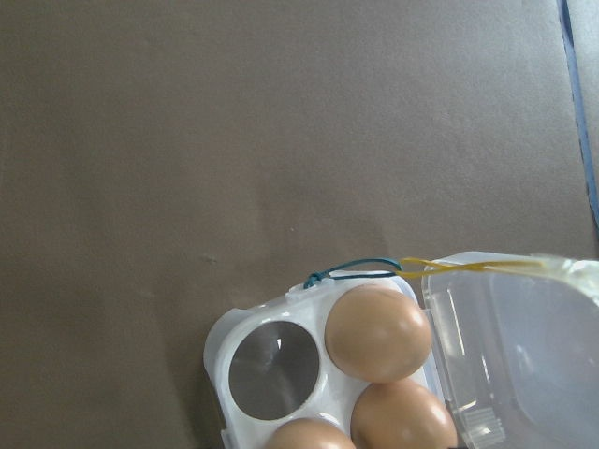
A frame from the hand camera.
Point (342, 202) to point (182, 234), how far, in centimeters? 8.6 cm
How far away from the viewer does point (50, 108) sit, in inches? 7.1 in
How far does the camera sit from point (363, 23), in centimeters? 24.4 cm
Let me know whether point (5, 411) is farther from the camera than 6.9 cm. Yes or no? Yes
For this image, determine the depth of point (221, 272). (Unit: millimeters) 207 mm
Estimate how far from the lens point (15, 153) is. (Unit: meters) 0.174 m
